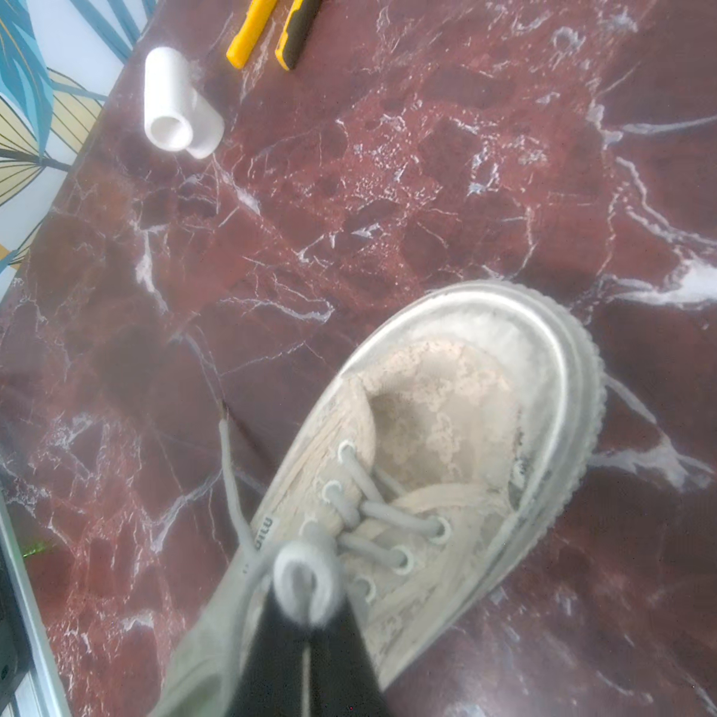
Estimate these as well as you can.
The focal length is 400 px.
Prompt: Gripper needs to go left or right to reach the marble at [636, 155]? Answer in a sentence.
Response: That's right.

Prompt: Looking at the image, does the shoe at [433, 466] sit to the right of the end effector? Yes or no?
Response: Yes

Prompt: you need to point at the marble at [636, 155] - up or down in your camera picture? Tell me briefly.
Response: In the picture, up.

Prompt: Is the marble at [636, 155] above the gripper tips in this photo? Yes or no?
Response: Yes.

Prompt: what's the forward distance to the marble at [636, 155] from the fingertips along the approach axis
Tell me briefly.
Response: 12.8 cm along the approach axis.

